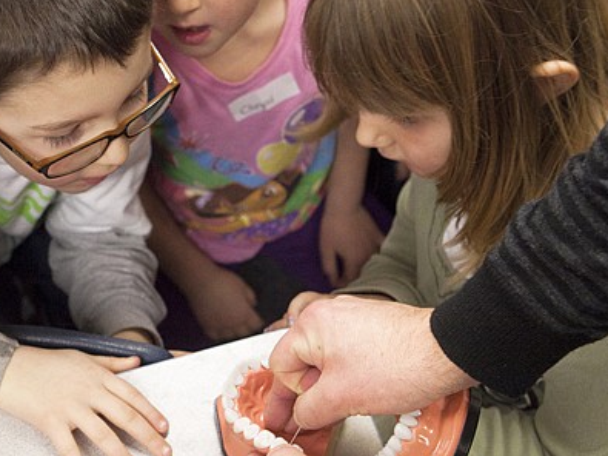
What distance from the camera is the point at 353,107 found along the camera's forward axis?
0.94 meters

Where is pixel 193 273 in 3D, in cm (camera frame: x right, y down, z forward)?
(-16, 7, 141)

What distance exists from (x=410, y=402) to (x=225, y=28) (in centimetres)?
55

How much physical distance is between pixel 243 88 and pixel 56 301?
0.37 metres

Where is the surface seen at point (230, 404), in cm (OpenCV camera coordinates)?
(-6, 15, 81)

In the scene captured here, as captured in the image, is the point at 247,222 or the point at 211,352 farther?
the point at 247,222

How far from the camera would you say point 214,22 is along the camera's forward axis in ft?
3.68

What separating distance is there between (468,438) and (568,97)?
34 cm

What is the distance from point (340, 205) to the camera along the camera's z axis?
1.43m

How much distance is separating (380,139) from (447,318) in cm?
24

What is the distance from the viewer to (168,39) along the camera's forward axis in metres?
1.17

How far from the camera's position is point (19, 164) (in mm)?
976

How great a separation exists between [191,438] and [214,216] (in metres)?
0.59

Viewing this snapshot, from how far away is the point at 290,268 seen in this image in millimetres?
1464

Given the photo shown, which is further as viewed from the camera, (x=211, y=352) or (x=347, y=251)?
(x=347, y=251)

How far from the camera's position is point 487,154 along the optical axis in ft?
3.02

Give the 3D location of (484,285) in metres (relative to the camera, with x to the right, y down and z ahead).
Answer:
(0.13, 0.04, 0.75)

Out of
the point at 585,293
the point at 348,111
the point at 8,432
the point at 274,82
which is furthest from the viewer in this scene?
the point at 274,82

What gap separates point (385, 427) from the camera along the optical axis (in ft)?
2.95

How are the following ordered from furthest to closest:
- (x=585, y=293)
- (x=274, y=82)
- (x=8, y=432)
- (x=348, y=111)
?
(x=274, y=82)
(x=348, y=111)
(x=8, y=432)
(x=585, y=293)

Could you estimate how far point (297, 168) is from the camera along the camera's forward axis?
138cm

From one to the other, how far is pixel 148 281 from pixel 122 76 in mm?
346

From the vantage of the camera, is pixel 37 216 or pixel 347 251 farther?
pixel 347 251
